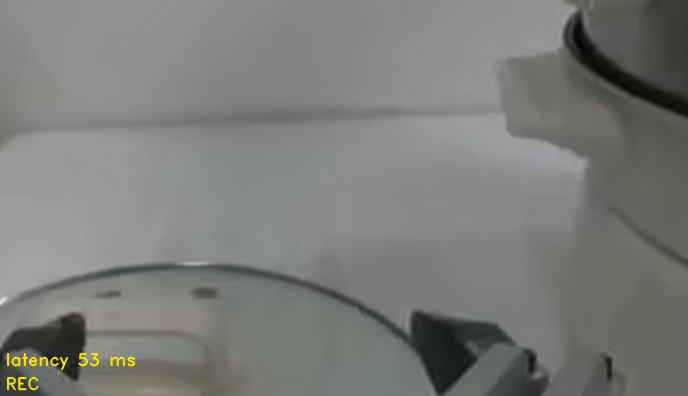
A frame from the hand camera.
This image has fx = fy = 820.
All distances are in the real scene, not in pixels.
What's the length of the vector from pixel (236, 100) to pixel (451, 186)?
Approx. 212 millimeters.
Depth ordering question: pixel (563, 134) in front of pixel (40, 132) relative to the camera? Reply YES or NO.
YES.
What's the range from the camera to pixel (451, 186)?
Approx. 574 millimeters.
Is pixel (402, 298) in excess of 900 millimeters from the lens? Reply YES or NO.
NO.
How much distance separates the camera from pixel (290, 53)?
Approx. 673 millimeters.
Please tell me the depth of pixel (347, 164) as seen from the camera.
Approx. 610 millimeters.
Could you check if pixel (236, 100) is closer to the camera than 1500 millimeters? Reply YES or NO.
YES.
